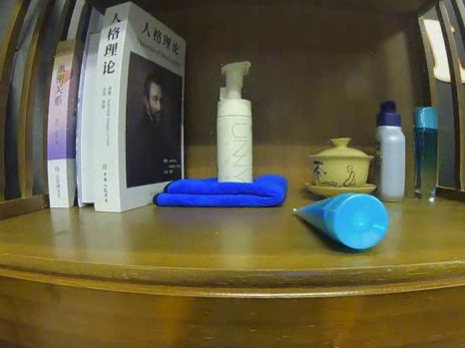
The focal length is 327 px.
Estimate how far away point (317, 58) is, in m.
0.45
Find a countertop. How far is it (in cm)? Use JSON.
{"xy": [203, 244], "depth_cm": 19.0}
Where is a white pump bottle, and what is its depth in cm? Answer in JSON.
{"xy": [234, 125], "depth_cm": 37.4}
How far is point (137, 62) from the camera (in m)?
0.30
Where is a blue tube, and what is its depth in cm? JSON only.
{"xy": [347, 220], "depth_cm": 16.7}
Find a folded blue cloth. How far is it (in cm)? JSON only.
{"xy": [223, 191], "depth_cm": 34.4}
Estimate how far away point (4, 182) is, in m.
0.27
